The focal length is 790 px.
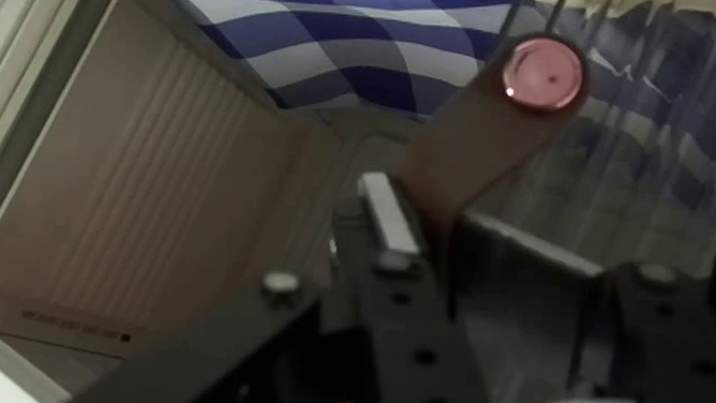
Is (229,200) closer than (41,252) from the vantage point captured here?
No

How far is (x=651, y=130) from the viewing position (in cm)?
23.5

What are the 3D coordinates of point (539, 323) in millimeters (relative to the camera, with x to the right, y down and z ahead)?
(26, 18, 121)

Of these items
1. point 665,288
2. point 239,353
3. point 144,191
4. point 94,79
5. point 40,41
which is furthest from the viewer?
point 144,191

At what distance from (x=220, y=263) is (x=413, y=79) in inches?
7.57

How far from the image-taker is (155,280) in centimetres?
48.5

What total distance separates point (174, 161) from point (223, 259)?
0.100 m

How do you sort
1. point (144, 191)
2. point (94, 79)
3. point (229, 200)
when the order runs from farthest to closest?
point (229, 200) → point (144, 191) → point (94, 79)

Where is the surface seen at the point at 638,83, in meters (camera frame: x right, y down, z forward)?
(0.080, -0.035, 0.237)

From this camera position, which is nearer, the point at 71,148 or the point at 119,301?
the point at 71,148

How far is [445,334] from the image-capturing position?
10.7 cm

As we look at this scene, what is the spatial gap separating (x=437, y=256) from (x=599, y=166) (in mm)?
97

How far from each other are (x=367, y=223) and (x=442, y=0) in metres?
0.171

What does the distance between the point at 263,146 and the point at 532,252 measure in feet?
1.344

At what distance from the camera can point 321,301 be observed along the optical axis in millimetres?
123

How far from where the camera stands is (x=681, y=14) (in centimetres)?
23.2

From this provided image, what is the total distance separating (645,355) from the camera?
10.5 cm

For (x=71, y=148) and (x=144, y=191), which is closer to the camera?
(x=71, y=148)

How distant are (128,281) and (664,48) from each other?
0.334m

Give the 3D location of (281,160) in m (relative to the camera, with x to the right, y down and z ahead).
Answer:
(-0.055, -0.029, 0.556)

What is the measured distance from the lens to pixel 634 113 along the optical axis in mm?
236

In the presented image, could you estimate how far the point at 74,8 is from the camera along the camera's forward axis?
1.052 ft

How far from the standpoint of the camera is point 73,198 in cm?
40.7
